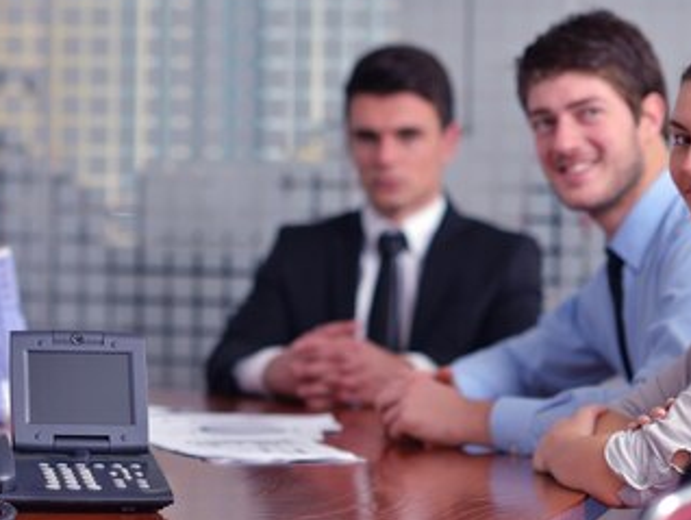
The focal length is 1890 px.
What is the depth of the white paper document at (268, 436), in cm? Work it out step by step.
Edges: (153, 446), (357, 456)
Physical size ≈ 34.3 cm
Apparent size = √((357 − 153)² + (456 − 446)²) = 204 px
Distance from the camera = focal length × physical size / apparent size = 1890 × 34.3 / 204 = 317.8 cm
